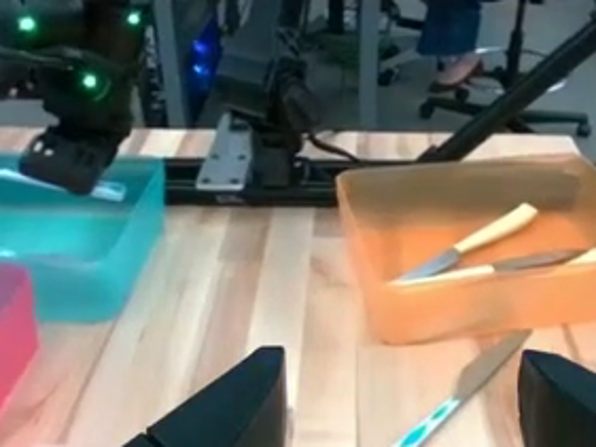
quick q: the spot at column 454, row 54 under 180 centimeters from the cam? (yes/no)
no
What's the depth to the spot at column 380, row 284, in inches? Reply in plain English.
From the lens, the spot at column 380, row 284 is about 20.7 inches away.
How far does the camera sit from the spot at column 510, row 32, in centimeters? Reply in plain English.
The distance between the lens and the spot at column 510, row 32 is 271.4 centimeters.
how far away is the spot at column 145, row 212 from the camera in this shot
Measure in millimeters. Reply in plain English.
The spot at column 145, row 212 is at a depth of 637 millimeters.
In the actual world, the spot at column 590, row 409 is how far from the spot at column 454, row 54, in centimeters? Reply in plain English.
The real-world distance between the spot at column 590, row 409 and the spot at column 454, row 54 is approximately 265.9 centimeters.
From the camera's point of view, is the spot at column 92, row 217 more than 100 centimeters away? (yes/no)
no
